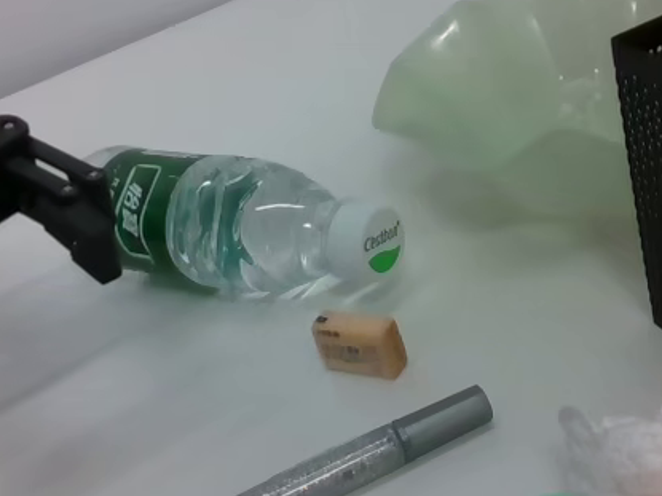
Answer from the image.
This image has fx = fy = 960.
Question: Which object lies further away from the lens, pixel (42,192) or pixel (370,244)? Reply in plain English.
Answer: Of pixel (42,192) and pixel (370,244), the one sitting further away is pixel (370,244).

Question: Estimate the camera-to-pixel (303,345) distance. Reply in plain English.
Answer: Seen from the camera, pixel (303,345) lies at a depth of 395 millimetres.

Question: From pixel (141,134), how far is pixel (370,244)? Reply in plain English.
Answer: The vector from pixel (141,134) to pixel (370,244) has a length of 323 millimetres.

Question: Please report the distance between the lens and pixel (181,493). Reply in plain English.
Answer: Measured from the camera, pixel (181,493) is 340 millimetres away.

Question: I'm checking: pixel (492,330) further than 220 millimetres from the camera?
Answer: Yes

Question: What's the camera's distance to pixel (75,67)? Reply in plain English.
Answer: The range from the camera to pixel (75,67) is 854 millimetres.

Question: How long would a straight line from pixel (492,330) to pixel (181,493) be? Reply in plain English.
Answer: Pixel (492,330) and pixel (181,493) are 128 millimetres apart.

